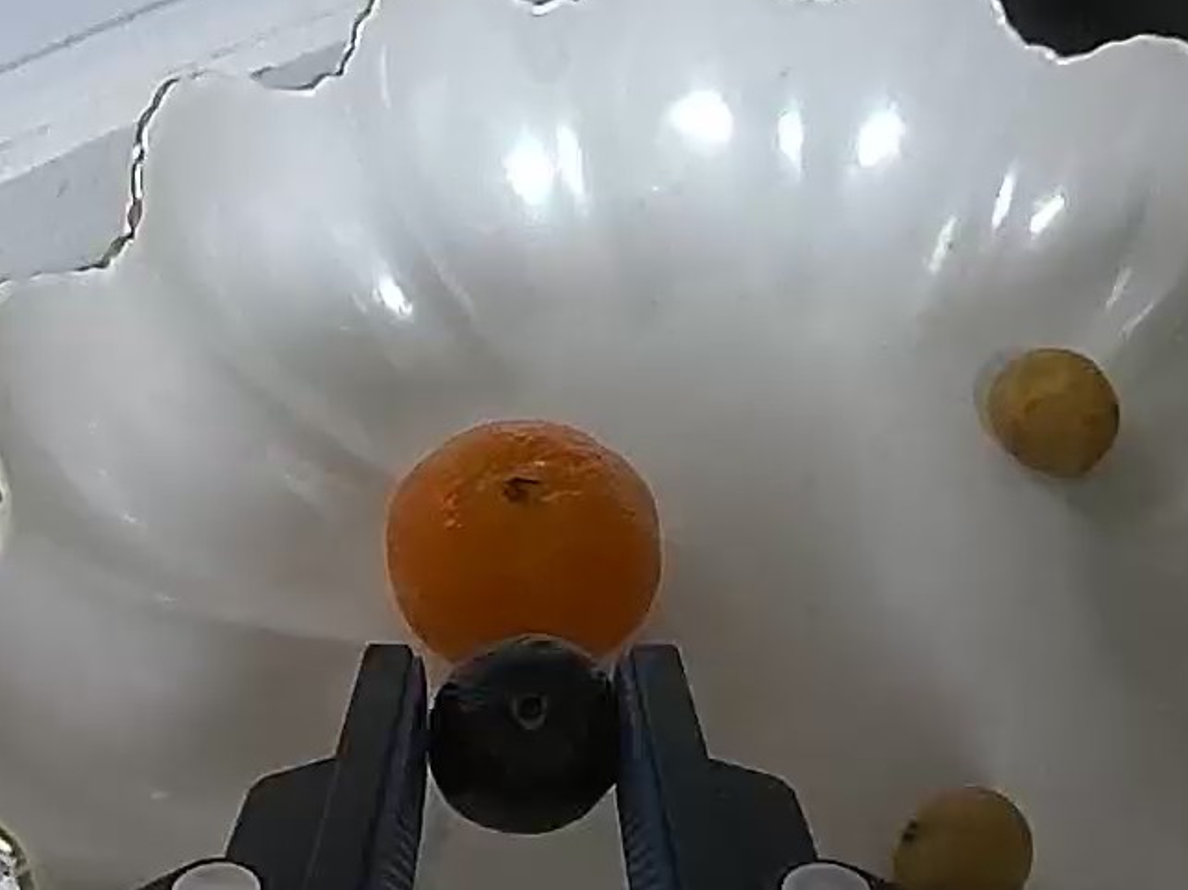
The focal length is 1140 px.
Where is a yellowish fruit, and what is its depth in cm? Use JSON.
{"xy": [1050, 405], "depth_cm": 21.4}
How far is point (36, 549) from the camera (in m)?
0.167
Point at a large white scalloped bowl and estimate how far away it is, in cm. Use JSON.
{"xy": [721, 222], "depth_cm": 25.9}
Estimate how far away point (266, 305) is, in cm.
22.2
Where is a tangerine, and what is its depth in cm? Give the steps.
Pixel: (527, 530)
Edge pixels: (385, 542), (658, 538)
Size in the image = √((658 − 385)² + (542 − 538)²) = 273 px
True size ≈ 4.6 cm
Distance from the camera = focal length × true size / size in the image = 1140 × 4.6 / 273 = 19.2 cm
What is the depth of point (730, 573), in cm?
21.5
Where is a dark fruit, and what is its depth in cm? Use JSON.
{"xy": [527, 713], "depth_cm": 11.4}
